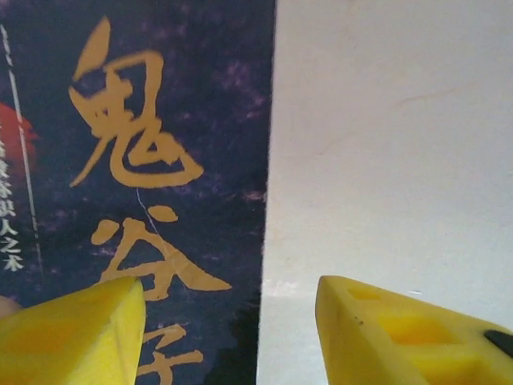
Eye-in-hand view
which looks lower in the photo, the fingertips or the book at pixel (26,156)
The fingertips are lower in the photo.
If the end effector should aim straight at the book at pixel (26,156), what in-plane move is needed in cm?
Shift 5.7 cm to the left and 2.7 cm up.
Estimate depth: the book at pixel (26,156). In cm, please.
It's about 10.3 cm away.
